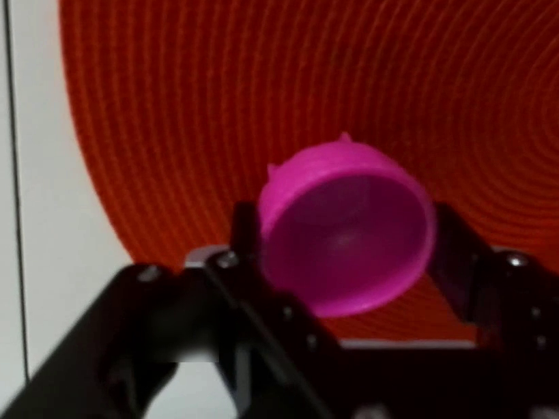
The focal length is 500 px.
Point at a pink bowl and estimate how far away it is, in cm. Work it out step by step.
Pixel: (346, 208)
Opposite edges: (312, 146), (374, 307)
Size in pixels = √((374 - 312)² + (307 - 146)²) = 173 px
Physical size ≈ 5.9 cm
Depth = focal length × physical size / size in pixels = 500 × 5.9 / 173 = 17.1 cm
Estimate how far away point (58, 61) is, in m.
0.15
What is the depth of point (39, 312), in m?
0.21
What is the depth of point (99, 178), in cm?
17.1
